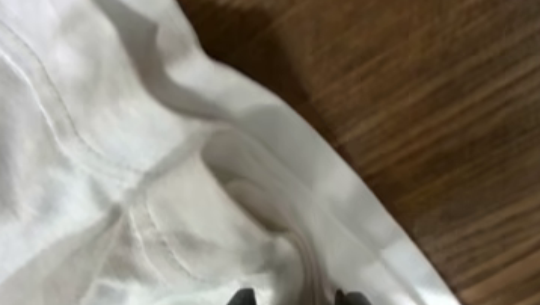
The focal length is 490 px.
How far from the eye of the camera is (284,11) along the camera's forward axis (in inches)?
3.60

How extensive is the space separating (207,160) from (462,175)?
52mm

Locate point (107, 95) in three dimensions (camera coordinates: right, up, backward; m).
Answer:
(-0.032, 0.011, -0.100)

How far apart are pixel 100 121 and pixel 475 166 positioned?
76 millimetres

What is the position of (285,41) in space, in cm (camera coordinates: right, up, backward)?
(0.3, 2.1, -9.4)

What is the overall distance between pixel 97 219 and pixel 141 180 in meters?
0.015

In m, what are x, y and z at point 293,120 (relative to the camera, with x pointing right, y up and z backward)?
(0.005, 0.007, -0.099)

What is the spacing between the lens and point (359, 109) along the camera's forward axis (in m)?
0.096

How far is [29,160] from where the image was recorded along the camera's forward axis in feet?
0.360

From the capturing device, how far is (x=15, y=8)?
10.2 cm

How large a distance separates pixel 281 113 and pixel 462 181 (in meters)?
0.039

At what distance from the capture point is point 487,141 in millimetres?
93

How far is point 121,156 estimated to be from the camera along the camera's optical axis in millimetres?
105

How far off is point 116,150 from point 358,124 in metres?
0.050

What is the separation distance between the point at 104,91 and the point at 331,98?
0.148ft

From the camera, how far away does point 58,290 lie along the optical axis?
12.2cm

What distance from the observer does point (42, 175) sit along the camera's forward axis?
0.360ft

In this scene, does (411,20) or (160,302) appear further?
(160,302)

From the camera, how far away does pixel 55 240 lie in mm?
118
